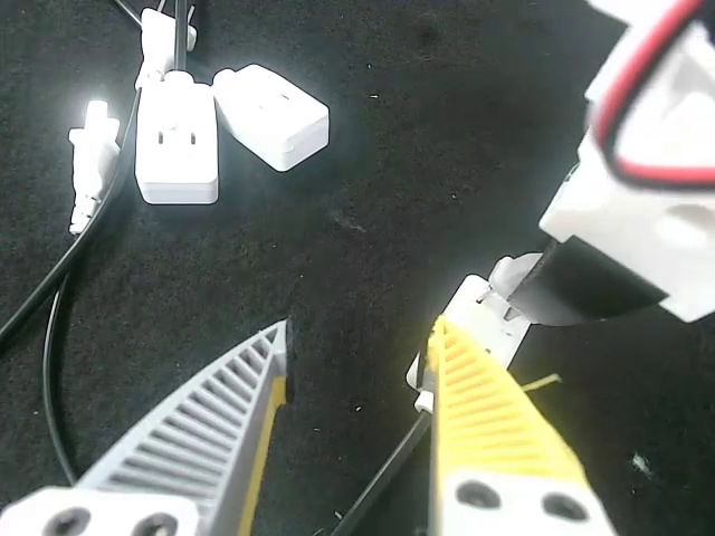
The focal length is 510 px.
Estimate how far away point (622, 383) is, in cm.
20.9
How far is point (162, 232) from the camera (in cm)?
20.9
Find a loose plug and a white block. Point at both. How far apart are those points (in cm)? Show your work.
Loose plug: at (91, 151), depth ≈ 20.2 cm
White block: at (274, 103), depth ≈ 22.1 cm
Offset in the image plane ≈ 7.4 cm
Depth offset = 22.1 − 20.2 = 1.9 cm
Straight-line distance = √(offset in the image plane² + depth offset²) = √(7.4² + 1.9²) = 7.6 cm
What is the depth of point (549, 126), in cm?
27.9
